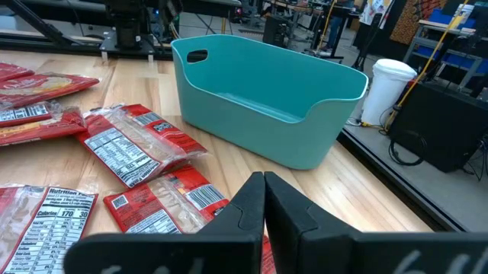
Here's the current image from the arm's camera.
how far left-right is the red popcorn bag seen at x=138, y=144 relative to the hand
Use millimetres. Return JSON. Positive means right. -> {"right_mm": -134}
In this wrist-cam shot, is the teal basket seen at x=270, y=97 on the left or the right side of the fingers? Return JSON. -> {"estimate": "right"}
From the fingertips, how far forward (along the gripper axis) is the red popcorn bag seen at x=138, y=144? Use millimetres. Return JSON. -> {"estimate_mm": 179}
